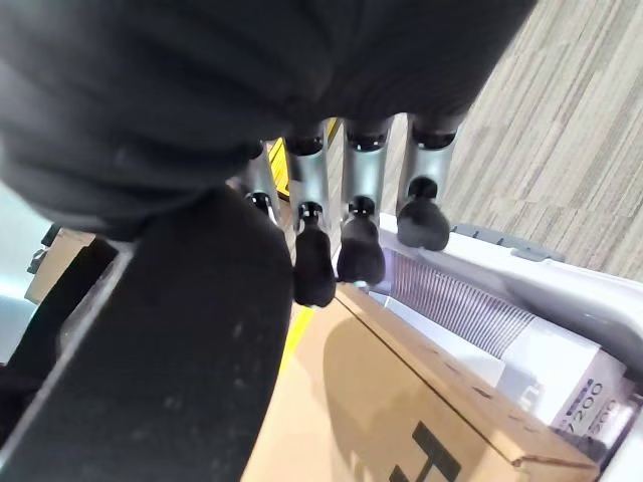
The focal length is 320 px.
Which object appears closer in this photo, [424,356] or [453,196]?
[424,356]

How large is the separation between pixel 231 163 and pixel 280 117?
1.5cm

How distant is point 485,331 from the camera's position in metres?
0.28

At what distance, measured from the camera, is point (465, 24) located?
0.206 ft

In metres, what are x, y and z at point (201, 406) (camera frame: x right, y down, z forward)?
(-0.021, 0.030, 0.063)

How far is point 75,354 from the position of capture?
0.179ft

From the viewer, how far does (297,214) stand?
5.27 inches

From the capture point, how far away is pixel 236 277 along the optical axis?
0.07 m

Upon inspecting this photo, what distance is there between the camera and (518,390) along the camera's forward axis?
230mm

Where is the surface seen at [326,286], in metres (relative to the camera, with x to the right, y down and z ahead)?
(0.007, 0.010, 0.107)

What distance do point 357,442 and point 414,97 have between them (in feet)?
0.75

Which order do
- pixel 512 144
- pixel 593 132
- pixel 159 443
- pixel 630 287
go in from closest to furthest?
pixel 159 443, pixel 630 287, pixel 593 132, pixel 512 144

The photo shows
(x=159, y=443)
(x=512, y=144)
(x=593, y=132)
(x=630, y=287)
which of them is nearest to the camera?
(x=159, y=443)

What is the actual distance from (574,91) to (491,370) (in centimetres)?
87.5

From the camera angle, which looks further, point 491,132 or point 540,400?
point 491,132

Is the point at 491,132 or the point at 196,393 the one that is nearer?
the point at 196,393

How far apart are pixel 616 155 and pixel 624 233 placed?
181 mm

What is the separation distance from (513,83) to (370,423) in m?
1.09

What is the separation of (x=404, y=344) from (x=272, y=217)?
0.16 meters

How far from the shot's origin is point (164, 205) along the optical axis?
0.205 feet

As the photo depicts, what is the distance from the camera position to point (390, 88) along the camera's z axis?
7.9cm

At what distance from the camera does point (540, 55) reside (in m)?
0.88

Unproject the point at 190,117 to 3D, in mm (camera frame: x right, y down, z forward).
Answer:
(-20, -23, 53)
